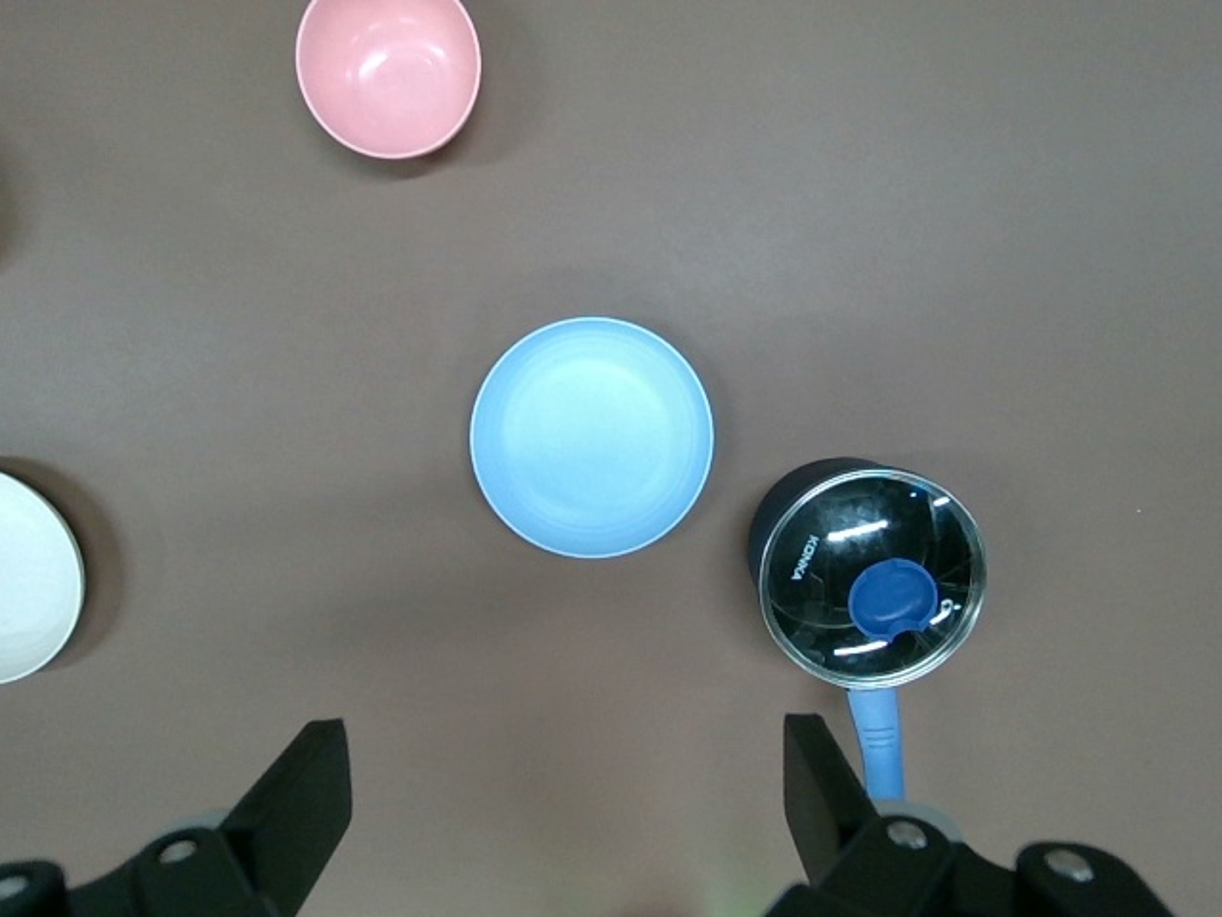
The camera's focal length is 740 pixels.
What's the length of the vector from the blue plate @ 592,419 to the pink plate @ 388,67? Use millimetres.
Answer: about 328 millimeters
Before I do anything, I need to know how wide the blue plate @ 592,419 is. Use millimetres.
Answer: about 203 millimeters
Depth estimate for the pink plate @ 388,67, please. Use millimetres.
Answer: about 590 millimeters
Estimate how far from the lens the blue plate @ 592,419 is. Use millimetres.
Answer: about 630 millimeters
